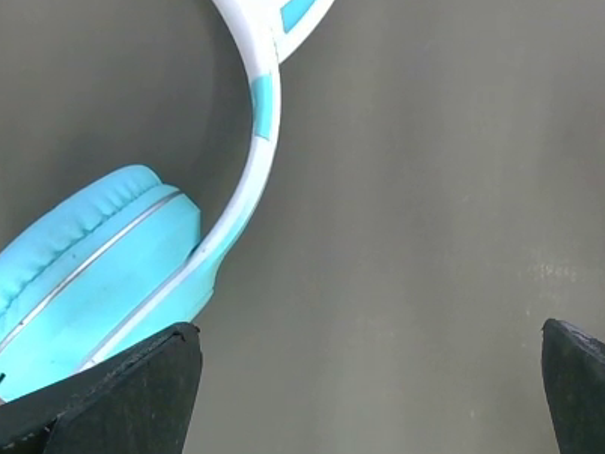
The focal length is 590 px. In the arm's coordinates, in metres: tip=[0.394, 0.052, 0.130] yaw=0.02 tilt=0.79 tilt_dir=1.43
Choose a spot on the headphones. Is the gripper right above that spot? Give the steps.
Headphones: at (118, 266)
Spot straight below the gripper: (332, 281)
Error right in the image ≈ -0.071 m
Error up in the image ≈ 0.015 m
Image right, in the arm's axes = (cos(yaw), sin(yaw)) = (cos(0.02), sin(0.02)) = (1.000, 0.020)
Image up, in the arm's axes = (-sin(yaw), cos(yaw)) = (-0.020, 1.000)
Move = error right × image right + error up × image up = -0.071 × (1.000, 0.020) + 0.015 × (-0.020, 1.000) = (-0.071, 0.014) m
Goal = tip + move = (0.394, 0.052) + (-0.071, 0.014) = (0.323, 0.066) m
Distance to move = √((-0.071)² + 0.014²) = 0.072 m
Lined up (within 0.02 m)? 0.072 ≥ 0.02, so no
